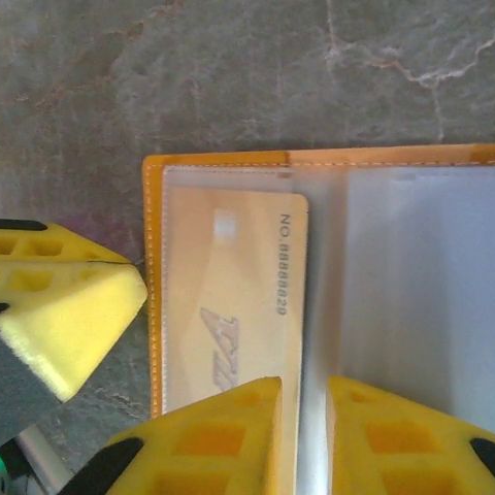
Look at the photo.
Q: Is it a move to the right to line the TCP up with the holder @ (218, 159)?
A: No.
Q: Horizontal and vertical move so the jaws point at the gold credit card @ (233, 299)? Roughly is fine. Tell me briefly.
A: The move is 0.02 meters to the left and 0.01 meters up.
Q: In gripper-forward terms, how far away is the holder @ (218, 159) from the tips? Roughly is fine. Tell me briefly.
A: Approximately 0.05 meters.
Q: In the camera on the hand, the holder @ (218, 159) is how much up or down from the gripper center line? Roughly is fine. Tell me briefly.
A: The holder @ (218, 159) is 0.04 meters up.
